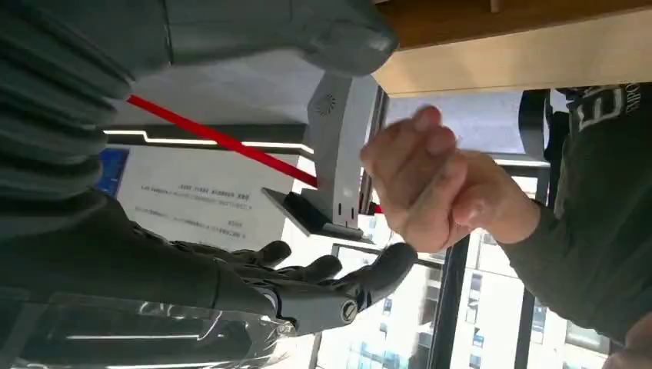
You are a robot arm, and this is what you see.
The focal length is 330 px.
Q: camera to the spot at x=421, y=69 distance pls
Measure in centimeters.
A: The depth is 50.5 centimeters.
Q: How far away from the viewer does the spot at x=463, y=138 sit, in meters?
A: Maybe 2.912 meters.
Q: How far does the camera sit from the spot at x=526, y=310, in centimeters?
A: 288.9 centimeters from the camera.
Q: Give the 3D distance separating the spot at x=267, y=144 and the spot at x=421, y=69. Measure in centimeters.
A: Close to 324.3 centimeters.
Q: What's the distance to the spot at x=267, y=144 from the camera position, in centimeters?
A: That's 363.9 centimeters.
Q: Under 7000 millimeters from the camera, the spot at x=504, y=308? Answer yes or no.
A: yes
